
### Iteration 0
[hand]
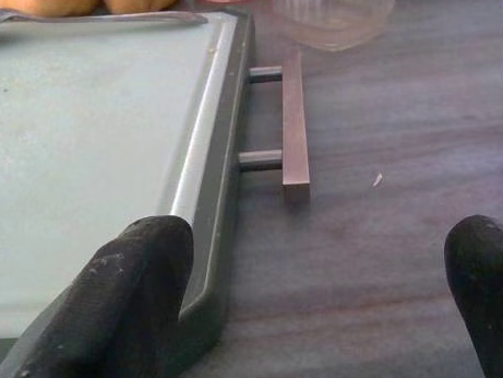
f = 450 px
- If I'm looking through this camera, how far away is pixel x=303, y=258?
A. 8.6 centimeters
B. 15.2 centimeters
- B.
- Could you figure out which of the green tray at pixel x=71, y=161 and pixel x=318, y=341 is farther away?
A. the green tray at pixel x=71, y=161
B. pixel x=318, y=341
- A.
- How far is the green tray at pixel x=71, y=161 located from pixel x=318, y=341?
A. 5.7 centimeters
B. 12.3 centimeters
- B.
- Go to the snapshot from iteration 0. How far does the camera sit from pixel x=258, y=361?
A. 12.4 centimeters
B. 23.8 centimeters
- A.

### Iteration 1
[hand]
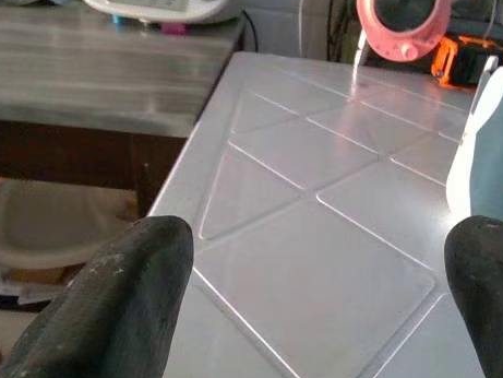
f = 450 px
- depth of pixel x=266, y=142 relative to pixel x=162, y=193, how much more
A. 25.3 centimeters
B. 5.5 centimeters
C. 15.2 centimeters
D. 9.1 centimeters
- D.
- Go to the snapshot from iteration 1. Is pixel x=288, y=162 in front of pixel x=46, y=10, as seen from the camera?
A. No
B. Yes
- B.
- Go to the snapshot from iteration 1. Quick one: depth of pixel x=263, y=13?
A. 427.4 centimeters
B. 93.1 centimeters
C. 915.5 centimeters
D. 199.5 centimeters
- B.
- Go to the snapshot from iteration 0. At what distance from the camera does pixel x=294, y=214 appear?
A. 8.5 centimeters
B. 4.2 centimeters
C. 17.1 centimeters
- C.
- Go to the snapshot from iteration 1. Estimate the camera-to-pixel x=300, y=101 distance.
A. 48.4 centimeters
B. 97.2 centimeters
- A.
